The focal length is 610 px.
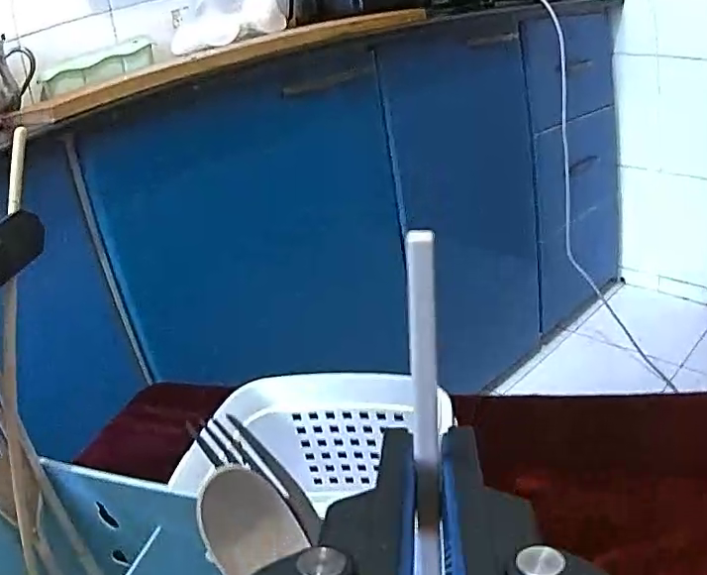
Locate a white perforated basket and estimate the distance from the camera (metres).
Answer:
(342, 436), 0.336 metres

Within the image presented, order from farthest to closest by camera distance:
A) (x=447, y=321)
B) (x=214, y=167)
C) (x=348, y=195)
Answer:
(x=447, y=321), (x=348, y=195), (x=214, y=167)

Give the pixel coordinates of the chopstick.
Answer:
(15,178)

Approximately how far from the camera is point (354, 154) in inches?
35.11

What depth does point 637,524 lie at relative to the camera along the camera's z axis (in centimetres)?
28.8

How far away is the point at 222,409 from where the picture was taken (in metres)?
0.323

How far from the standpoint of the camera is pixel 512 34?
41.51 inches

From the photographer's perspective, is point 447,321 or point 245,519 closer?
point 245,519

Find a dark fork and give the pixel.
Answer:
(232, 447)

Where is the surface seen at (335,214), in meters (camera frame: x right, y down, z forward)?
(-0.028, -0.107, 0.895)

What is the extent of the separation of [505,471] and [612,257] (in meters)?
1.337

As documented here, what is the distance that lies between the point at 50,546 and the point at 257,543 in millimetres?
115

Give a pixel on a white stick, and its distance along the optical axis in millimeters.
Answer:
(422,318), 110 millimeters

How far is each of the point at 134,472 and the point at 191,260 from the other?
0.385 metres

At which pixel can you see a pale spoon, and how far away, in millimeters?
(248,525), 162 millimeters

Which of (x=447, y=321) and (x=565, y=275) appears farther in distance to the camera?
(x=565, y=275)

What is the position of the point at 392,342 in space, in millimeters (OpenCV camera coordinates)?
(67, 95, 1042)

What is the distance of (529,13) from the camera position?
1.069 metres

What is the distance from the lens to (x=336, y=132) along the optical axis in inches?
33.82

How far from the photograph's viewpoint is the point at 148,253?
2.358 feet

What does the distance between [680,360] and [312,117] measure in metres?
0.996

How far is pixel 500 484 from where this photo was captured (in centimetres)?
34.1

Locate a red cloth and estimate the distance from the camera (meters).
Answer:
(668, 496), 0.299 meters
